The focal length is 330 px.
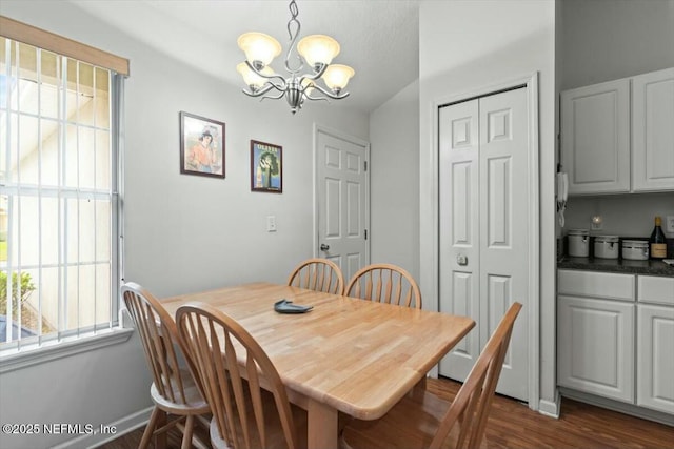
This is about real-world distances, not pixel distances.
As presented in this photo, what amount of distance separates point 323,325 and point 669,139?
2.31 metres

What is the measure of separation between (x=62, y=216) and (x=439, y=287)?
7.63 ft

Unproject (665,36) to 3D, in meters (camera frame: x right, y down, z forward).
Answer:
(2.26, -1.30, 2.29)

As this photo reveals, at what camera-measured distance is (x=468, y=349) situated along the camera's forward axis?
7.64 ft

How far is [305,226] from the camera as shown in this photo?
3.08 meters

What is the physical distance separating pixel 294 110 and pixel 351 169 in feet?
6.34

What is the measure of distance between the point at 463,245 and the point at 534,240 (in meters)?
0.44

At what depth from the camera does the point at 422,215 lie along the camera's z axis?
8.23ft

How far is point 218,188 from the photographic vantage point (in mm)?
2357

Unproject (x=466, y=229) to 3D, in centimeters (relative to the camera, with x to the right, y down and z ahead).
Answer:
(90, 4, 233)

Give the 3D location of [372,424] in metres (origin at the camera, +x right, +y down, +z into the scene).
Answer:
(0.12, 0.70, 1.17)

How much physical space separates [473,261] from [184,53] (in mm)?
2360

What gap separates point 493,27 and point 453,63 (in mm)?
307

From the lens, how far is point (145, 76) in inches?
77.2

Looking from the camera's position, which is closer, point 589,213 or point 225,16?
point 225,16

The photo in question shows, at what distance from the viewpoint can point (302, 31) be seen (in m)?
2.44

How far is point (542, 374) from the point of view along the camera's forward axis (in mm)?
2021

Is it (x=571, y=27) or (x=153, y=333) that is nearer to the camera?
(x=153, y=333)

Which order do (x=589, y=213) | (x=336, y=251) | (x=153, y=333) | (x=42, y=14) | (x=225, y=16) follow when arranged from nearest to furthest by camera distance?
(x=153, y=333)
(x=42, y=14)
(x=225, y=16)
(x=589, y=213)
(x=336, y=251)

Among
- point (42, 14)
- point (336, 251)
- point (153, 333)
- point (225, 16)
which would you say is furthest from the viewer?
point (336, 251)

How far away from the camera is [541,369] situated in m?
2.03

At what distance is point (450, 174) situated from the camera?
7.83ft
